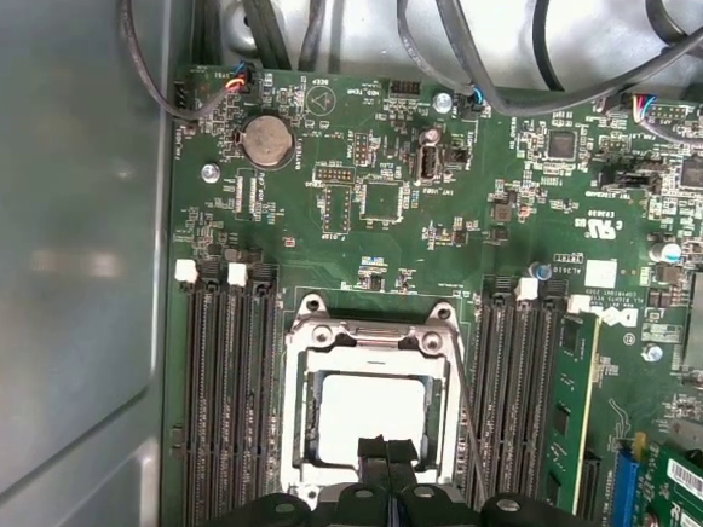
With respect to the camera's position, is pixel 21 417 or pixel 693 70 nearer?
pixel 21 417

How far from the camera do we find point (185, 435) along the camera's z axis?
209 millimetres

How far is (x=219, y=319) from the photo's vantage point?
20.6 cm

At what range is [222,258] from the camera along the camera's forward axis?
0.209m

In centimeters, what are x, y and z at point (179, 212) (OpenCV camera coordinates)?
(-7.4, -2.2, 20.8)

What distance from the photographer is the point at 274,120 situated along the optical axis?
0.199 m

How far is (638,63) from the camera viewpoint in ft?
0.704

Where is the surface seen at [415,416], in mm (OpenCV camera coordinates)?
(27, 66, 203)

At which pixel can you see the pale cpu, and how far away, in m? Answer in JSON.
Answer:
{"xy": [361, 410], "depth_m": 0.203}

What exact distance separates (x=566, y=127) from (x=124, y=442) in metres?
0.221

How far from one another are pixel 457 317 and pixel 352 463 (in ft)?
0.257

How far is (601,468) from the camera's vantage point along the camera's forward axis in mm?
212

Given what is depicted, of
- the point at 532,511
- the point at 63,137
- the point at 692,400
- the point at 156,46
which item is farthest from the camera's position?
the point at 692,400

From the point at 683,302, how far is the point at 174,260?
22.5cm

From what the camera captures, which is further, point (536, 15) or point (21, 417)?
point (536, 15)

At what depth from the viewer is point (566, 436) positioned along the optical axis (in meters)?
0.188

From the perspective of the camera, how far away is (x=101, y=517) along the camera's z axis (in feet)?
0.575

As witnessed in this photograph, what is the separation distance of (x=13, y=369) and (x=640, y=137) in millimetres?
240
